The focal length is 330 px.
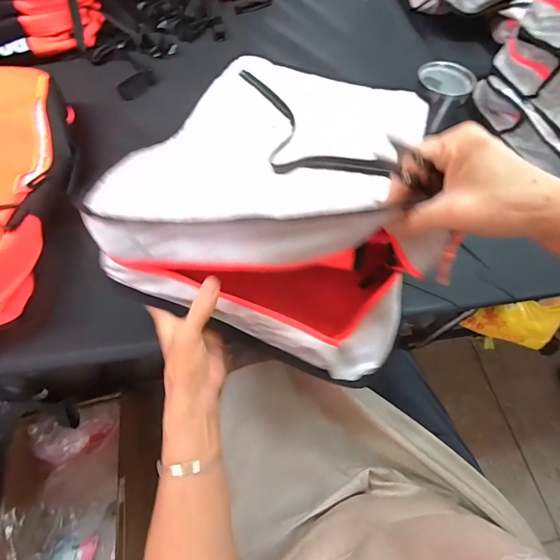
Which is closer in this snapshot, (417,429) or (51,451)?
(417,429)

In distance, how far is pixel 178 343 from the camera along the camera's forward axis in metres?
0.32

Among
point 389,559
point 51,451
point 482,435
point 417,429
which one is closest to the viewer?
point 389,559

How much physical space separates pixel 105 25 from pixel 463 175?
3.097 feet

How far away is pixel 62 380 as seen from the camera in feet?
2.74

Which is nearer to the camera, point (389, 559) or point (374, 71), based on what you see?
point (389, 559)

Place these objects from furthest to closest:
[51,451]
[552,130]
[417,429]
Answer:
[51,451], [552,130], [417,429]

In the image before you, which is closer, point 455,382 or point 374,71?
point 374,71

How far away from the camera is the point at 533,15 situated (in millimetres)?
557

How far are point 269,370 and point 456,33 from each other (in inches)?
42.11

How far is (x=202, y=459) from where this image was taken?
318mm

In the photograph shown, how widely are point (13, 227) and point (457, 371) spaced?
50.66 inches

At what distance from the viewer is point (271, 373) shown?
50.6cm

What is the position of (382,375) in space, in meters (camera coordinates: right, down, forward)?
(0.152, 0.139, 0.519)

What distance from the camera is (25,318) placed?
17.33 inches

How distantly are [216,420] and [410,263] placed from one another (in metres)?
0.24

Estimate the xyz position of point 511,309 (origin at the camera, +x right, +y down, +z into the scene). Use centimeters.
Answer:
(47.8, 5.4, 70.9)

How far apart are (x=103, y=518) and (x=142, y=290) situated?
792 millimetres

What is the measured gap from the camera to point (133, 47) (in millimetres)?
767

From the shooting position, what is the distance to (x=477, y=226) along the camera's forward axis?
23.3 cm

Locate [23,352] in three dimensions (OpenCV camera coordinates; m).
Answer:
(-0.329, 0.089, 0.426)

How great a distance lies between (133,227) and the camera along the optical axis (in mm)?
303

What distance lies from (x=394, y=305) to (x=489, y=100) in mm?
562
